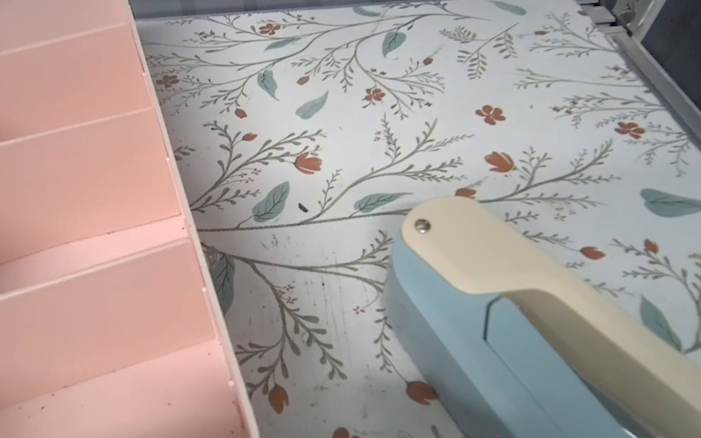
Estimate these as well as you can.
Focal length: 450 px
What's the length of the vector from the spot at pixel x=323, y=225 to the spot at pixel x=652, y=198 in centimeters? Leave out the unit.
17.5
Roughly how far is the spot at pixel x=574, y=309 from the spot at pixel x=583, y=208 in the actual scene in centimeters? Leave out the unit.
10.6
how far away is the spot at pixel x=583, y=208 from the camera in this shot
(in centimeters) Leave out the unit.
26.5
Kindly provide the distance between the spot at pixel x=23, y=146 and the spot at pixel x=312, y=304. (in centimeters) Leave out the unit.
14.0
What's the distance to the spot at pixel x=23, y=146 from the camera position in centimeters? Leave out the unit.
16.6
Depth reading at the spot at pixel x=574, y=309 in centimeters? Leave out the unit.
17.5
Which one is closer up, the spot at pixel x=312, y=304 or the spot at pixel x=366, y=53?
spot at pixel x=312, y=304
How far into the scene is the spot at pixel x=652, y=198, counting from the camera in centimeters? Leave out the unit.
27.6
